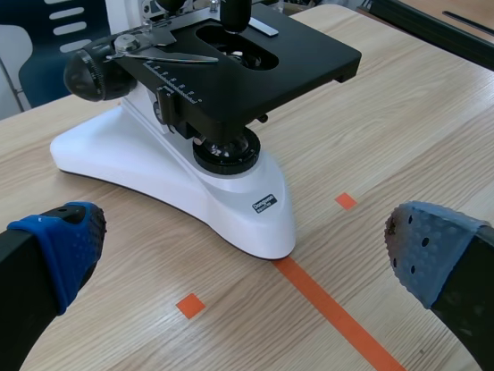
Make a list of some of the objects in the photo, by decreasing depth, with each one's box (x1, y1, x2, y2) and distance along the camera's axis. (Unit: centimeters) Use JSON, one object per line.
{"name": "orange square marker", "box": [335, 193, 357, 210], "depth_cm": 40.2}
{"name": "orange square marker", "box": [176, 293, 205, 319], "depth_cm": 32.2}
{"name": "white and black microscope", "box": [51, 0, 361, 259], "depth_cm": 22.9}

